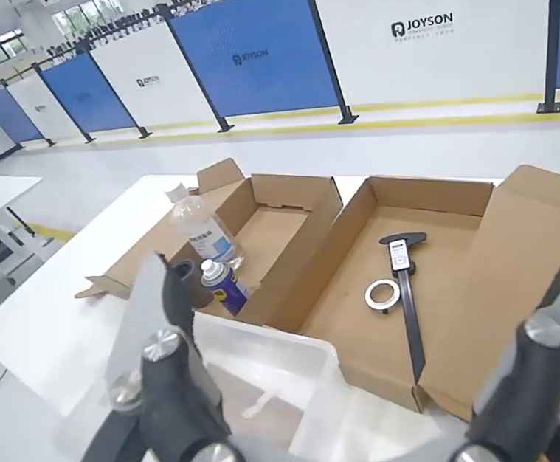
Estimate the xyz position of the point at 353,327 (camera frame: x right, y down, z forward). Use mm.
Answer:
(100, 131, 470)

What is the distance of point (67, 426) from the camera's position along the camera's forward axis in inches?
17.18

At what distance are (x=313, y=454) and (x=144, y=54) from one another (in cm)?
424.1

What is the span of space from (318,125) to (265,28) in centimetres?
82.4

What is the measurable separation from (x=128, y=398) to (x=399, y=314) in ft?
1.378

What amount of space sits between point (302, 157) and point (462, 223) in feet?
7.596

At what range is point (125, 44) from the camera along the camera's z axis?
3.889 metres

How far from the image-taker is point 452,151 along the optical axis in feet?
6.663

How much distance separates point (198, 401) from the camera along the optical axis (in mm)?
80

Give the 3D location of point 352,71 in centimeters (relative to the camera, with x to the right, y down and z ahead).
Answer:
(53.9, -119.5, 260.0)

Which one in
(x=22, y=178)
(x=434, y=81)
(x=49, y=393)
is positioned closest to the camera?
(x=49, y=393)

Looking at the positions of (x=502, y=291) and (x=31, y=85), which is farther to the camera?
(x=31, y=85)

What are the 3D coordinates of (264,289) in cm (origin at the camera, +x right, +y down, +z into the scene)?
(-2.0, 8.6, 53.0)

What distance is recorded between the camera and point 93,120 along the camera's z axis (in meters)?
5.291

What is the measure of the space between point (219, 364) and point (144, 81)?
167.52 inches

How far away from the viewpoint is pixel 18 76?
5793 mm

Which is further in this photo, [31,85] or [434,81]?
[31,85]

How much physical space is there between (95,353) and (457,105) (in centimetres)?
251.4

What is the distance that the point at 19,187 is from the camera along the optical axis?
250.8cm

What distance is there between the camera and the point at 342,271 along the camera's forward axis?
553 mm

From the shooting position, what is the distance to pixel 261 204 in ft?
2.615

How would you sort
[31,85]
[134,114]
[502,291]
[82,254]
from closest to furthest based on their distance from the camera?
[502,291] < [82,254] < [134,114] < [31,85]
